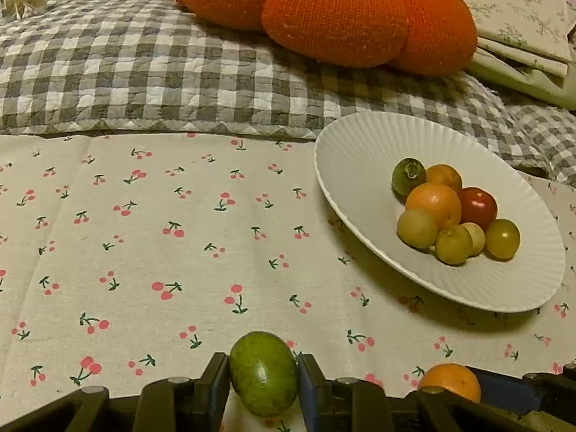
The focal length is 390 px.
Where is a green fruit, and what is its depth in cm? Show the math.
Position in the image: (262, 362)
Edges: (256, 331), (270, 416)
Size in pixels = √((270 - 256)² + (416 - 331)²) = 86 px
Real size ≈ 3.4 cm
Distance = focal length × real size / size in pixels = 390 × 3.4 / 86 = 15.4 cm
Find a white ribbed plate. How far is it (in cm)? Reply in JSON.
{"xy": [358, 152], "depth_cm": 29.6}
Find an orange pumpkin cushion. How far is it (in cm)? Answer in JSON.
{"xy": [341, 9], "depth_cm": 26.8}
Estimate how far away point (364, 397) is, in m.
0.094
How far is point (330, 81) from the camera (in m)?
0.333
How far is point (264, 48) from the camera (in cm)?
33.1
